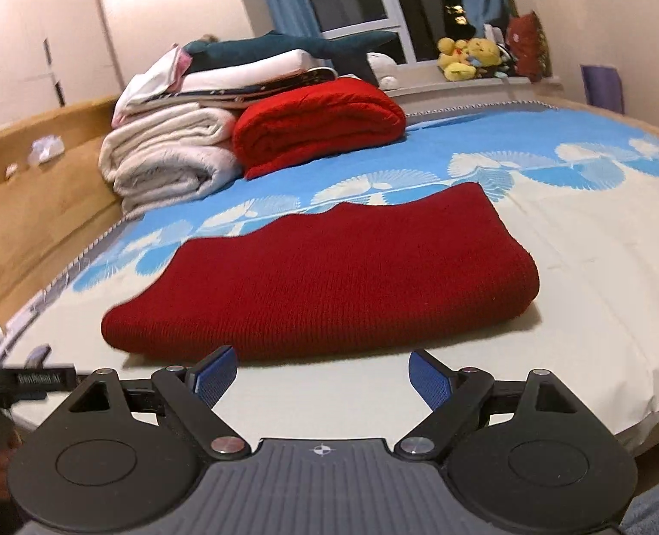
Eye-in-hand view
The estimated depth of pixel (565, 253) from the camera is 0.303 m.
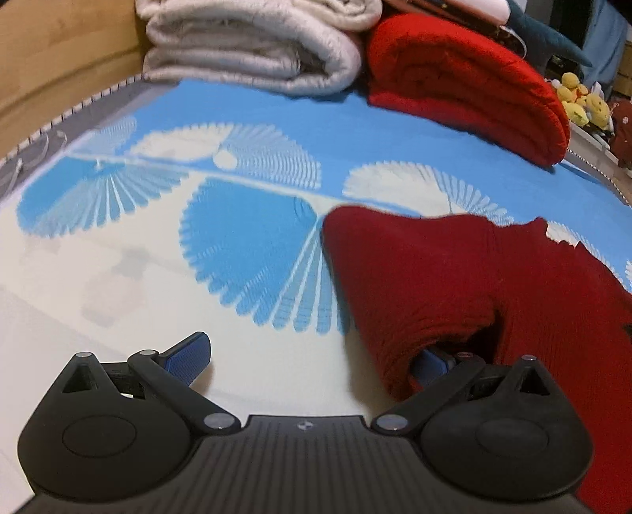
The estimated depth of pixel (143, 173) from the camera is 0.293 m.
